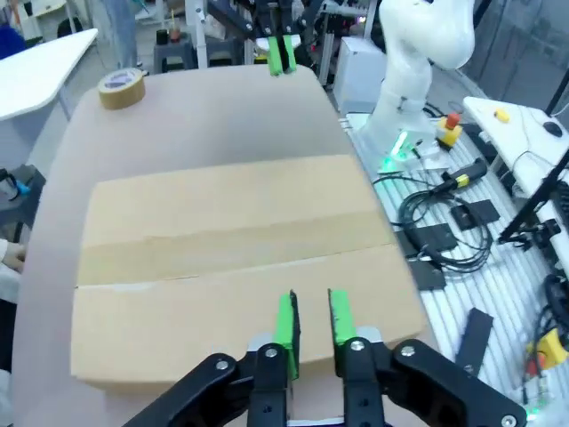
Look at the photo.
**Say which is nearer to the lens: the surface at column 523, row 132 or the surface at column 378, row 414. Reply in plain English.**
The surface at column 378, row 414 is closest.

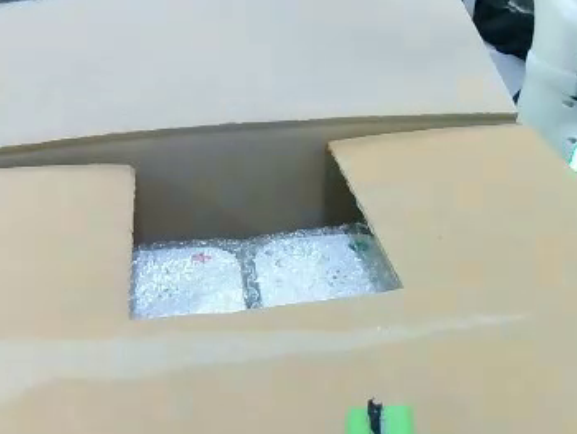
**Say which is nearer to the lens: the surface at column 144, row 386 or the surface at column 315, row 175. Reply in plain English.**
The surface at column 144, row 386 is closest.

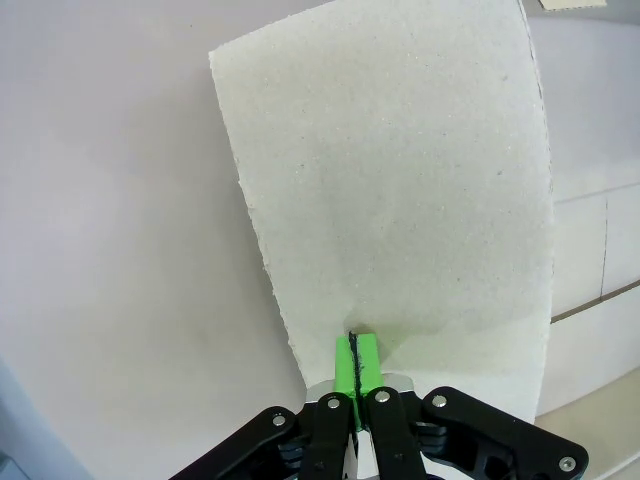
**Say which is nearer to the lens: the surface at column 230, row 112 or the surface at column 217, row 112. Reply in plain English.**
The surface at column 230, row 112 is closest.

